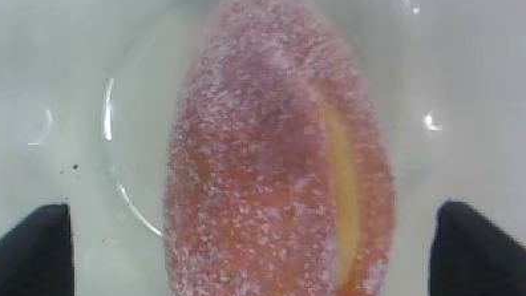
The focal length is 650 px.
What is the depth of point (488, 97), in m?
0.215
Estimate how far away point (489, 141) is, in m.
0.217
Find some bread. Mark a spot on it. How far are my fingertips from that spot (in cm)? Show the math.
Where the fingertips would meet: at (253, 250), depth: about 12.0 cm
Bread: at (274, 178), depth: about 16.3 cm
Ahead = object depth - fingertip depth = 16.3 - 12.0 = 4.3 cm
Right of the fingertips: about 0.6 cm
Down from the fingertips: about -0.7 cm
Straight-line distance = sqrt(ahead^2 + right^2 + down^2) = sqrt(4.3^2 + 0.6^2 + (-0.7)^2) = 4.4 cm
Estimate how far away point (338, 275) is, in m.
0.173
